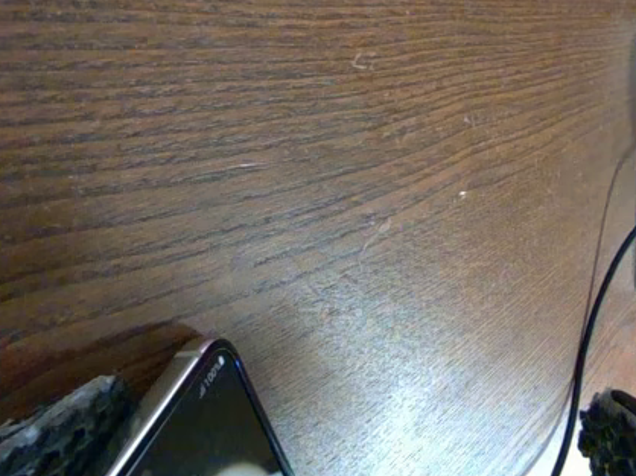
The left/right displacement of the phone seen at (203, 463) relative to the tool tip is 34 millimetres left.
